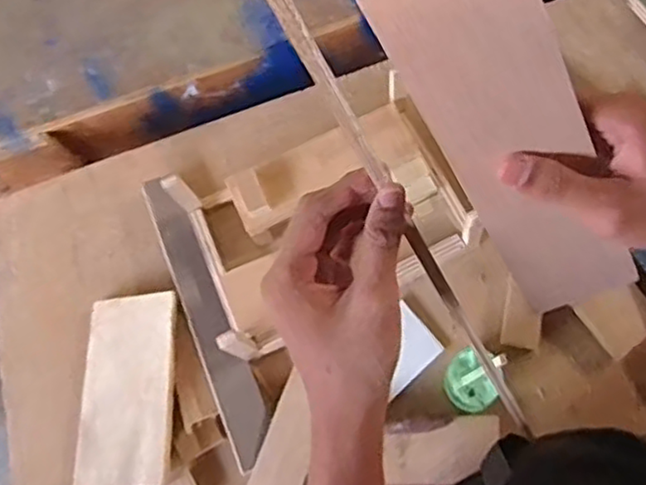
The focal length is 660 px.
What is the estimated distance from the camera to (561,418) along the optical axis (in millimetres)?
717

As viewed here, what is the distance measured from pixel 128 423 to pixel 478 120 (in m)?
0.577

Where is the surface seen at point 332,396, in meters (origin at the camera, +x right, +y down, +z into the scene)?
(0.007, 0.078, 0.367)

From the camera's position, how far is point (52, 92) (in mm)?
903

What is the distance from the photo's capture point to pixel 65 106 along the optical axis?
896 millimetres

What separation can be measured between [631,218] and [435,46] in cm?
13.5

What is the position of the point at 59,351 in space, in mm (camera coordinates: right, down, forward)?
(-294, 116, 826)

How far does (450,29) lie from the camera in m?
0.279

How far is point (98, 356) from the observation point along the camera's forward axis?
0.788 metres

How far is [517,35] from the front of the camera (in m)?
0.282

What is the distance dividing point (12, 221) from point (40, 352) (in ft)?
0.547

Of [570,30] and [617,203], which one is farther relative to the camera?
[570,30]

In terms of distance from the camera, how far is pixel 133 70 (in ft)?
2.971

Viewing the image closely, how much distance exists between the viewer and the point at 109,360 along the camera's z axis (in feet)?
2.582

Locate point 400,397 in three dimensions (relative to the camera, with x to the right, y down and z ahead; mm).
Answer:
(85, 157, 726)

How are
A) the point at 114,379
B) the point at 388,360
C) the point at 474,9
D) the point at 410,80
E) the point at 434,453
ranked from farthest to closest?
the point at 114,379, the point at 434,453, the point at 388,360, the point at 410,80, the point at 474,9

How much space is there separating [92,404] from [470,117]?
60.4cm

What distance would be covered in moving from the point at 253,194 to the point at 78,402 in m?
0.301

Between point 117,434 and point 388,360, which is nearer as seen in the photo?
point 388,360

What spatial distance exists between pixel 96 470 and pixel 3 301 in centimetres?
24.2

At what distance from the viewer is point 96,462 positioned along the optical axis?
2.488 feet

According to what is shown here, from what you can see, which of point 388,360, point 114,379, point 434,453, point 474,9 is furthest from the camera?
point 114,379
